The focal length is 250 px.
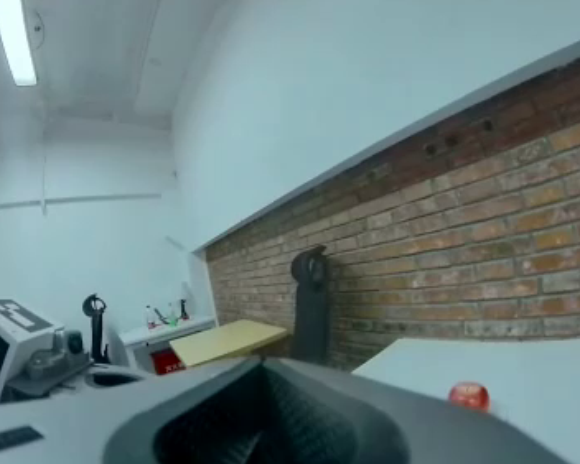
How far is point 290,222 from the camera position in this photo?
4.319 ft

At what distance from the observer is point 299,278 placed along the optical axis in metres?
1.071

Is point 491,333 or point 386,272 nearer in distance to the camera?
point 491,333

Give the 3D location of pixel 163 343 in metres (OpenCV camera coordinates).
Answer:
(-0.966, 0.857, 1.684)

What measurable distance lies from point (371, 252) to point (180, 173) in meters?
2.161

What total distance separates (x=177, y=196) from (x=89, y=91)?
1393mm

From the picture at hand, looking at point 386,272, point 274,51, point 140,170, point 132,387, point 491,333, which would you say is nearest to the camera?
point 132,387

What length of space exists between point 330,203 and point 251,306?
1038 millimetres

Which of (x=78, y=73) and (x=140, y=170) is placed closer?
(x=78, y=73)

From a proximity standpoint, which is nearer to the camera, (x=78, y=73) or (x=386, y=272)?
(x=386, y=272)

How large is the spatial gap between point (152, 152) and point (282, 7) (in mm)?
2050

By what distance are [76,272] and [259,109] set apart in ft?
6.468

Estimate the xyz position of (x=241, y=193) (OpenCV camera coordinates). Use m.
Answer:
(-0.283, -0.228, 1.429)

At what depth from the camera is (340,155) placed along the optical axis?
0.854 metres

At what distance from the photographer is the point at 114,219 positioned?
2.006 meters

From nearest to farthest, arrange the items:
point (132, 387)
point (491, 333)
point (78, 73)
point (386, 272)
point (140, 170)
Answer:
point (132, 387) → point (491, 333) → point (386, 272) → point (78, 73) → point (140, 170)

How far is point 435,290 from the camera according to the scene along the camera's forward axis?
0.744 metres

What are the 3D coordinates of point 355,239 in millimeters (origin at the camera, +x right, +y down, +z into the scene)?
(265, 30, 998)

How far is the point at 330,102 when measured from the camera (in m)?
0.857

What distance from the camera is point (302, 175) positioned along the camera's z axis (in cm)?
101.7

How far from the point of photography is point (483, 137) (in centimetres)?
59.6

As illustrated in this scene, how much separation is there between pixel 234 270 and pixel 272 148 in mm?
1078

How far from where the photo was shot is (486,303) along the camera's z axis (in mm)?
615
